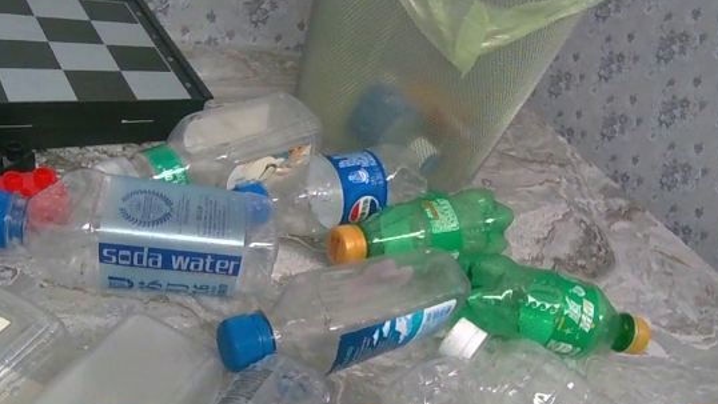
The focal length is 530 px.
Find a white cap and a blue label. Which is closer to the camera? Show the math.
White cap: pixel (467, 336), depth ≈ 33.4 cm
Blue label: pixel (361, 170), depth ≈ 40.1 cm
Compare the depths: 33.4 < 40.1
Closer to the camera: white cap
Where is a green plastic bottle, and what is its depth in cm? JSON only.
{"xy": [467, 222], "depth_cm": 40.5}
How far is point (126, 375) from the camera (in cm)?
22.3
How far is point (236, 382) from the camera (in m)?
0.25
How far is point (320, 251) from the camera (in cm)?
40.7
